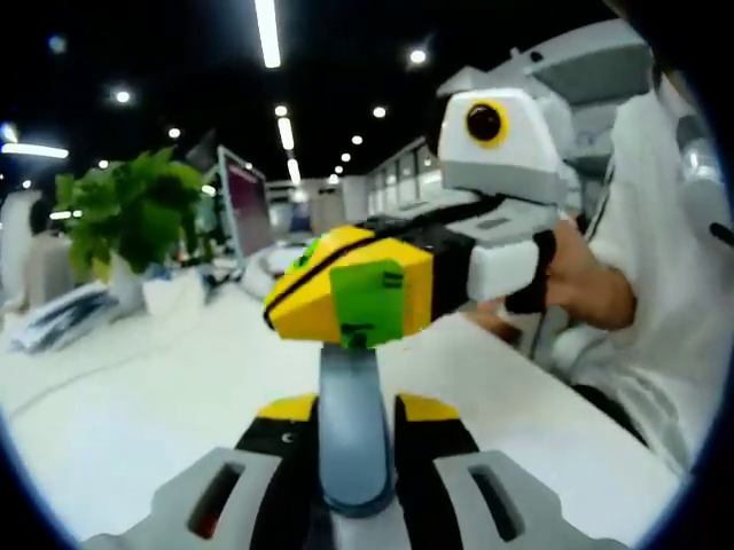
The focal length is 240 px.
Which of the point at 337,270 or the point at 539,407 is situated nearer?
the point at 337,270

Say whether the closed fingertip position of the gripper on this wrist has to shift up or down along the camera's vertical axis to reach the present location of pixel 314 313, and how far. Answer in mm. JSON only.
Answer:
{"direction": "up", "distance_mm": 43}

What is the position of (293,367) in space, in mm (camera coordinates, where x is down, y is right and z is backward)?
(61, -54, -168)

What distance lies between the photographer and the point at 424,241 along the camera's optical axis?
0.246 ft

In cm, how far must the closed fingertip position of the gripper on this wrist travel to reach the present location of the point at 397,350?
7.3

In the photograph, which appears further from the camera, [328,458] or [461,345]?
[461,345]

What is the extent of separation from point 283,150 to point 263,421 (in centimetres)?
580.9

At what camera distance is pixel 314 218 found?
625.0cm

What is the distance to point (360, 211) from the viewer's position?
246.21 inches

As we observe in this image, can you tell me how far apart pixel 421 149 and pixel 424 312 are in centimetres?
501.7

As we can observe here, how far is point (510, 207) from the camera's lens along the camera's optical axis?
0.10 meters

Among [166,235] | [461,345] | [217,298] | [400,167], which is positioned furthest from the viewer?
[400,167]

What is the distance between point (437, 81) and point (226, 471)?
3.88m

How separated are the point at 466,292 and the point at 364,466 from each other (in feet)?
0.22

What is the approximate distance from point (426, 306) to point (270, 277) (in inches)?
11.78

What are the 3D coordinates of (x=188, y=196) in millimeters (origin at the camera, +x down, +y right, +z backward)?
(-152, -306, -320)

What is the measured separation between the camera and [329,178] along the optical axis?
6090mm

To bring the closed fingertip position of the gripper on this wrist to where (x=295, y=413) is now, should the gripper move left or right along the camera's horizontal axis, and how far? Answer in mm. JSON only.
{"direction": "left", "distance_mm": 26}

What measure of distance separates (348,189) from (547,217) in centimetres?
644.6

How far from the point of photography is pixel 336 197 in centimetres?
619.0

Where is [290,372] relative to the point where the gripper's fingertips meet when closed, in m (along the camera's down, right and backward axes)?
(0.013, -0.051, -0.037)

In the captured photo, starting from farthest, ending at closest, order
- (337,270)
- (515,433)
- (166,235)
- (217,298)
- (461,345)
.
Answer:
1. (217,298)
2. (166,235)
3. (461,345)
4. (515,433)
5. (337,270)

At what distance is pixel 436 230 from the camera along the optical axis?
82 mm

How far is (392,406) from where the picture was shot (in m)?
0.13

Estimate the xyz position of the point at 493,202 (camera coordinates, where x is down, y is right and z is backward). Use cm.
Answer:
(-4.7, 7.2, -11.9)

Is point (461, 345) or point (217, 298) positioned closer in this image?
point (461, 345)

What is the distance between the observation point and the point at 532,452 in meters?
0.08
